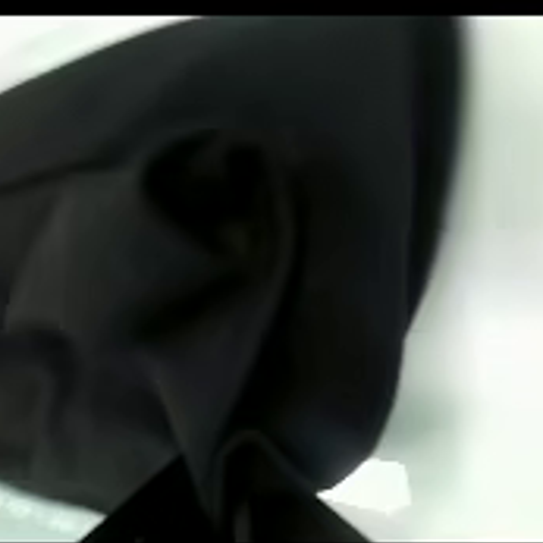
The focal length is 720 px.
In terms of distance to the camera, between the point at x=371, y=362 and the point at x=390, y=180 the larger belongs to the point at x=371, y=362.
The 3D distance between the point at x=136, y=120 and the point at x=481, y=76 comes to 3.3 inches.
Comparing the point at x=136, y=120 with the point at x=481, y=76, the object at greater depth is the point at x=136, y=120.
